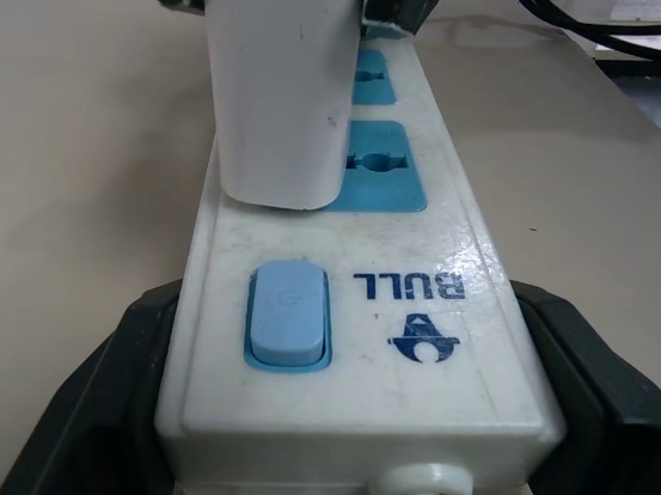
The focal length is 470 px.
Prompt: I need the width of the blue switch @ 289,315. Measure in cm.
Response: Best guess: 1.3 cm.

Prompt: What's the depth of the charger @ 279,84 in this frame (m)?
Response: It's roughly 0.070 m from the lens.

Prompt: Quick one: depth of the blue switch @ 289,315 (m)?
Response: Its depth is about 0.071 m.

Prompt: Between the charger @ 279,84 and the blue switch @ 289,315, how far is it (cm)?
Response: Somewhere around 3.4 cm.

